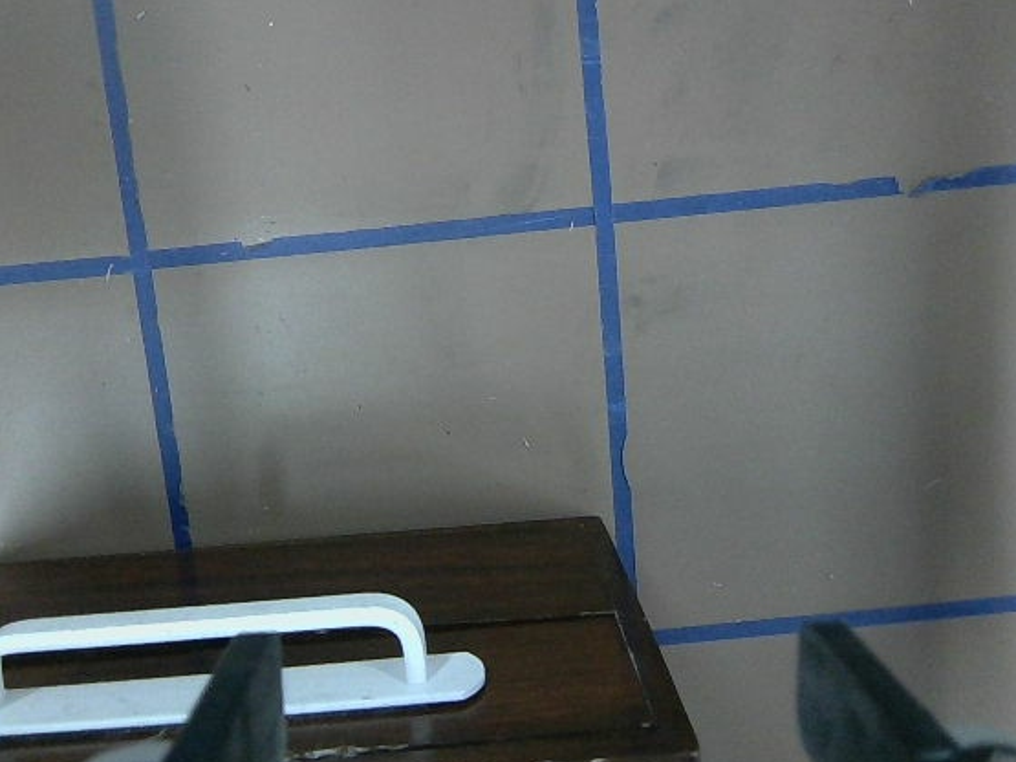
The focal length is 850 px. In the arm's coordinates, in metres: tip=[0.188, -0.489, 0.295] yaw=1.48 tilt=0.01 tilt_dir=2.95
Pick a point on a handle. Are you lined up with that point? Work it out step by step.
Handle: pixel (354, 609)
Going straight down, the gripper lands at: (497, 391)
Gap right in the picture ≈ -0.056 m
Gap up in the picture ≈ -0.052 m
Picture right, in the arm's axes = (cos(yaw), sin(yaw)) = (cos(1.48), sin(1.48)) = (0.091, 0.996)
Picture up, in the arm's axes = (-sin(yaw), cos(yaw)) = (-0.996, 0.091)
Move = gap right · picture right + gap up · picture up = -0.056 · (0.091, 0.996) + (-0.052) · (-0.996, 0.091) = (0.047, -0.061) m
Goal = tip + move = (0.188, -0.489) + (0.047, -0.061) = (0.235, -0.550) m
Distance to move = √(0.047² + (-0.061)²) = 0.077 m
Lined up (within 0.02 m)? 0.077 ≥ 0.02, so no
